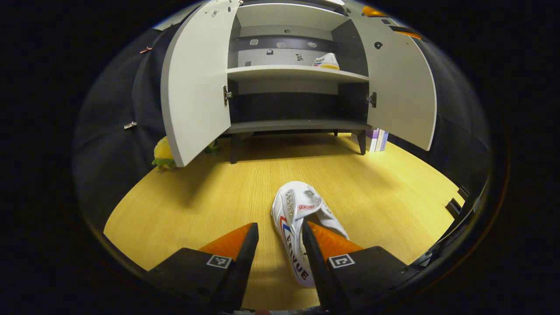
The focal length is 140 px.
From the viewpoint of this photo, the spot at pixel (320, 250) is 3.2 inches away.
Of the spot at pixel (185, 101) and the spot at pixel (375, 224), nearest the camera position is the spot at pixel (185, 101).
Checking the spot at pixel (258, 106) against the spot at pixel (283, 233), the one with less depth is the spot at pixel (283, 233).
